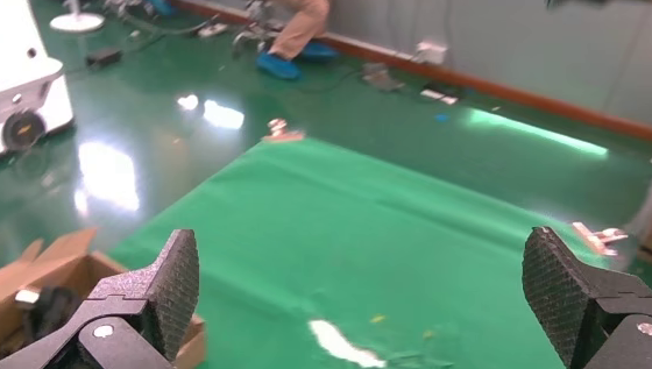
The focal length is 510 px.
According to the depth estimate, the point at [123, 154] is 2.41 metres from the camera.
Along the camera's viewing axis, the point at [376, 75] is 3.41 metres out.
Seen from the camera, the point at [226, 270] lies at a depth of 0.64 metres.
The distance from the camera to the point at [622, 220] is 2.22 metres.
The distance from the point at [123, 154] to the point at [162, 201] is 0.44 metres.
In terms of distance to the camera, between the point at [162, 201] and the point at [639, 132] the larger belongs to the point at [639, 132].
